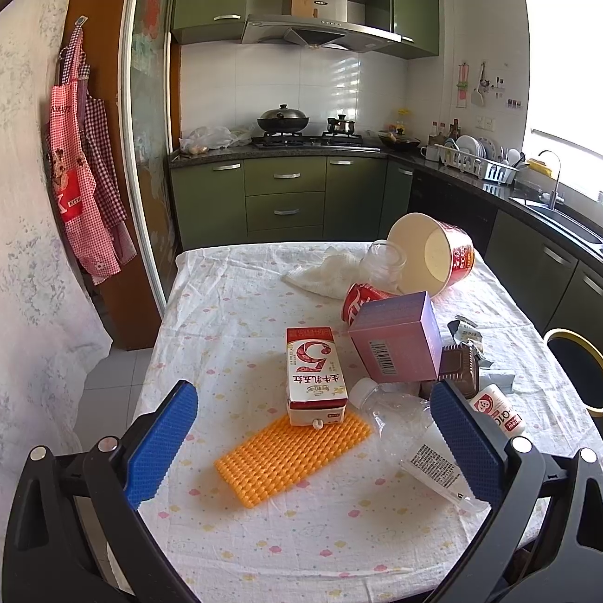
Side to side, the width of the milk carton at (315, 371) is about 5.2 cm.
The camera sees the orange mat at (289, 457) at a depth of 21.9 cm.
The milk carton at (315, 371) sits 26.8 cm from the camera.
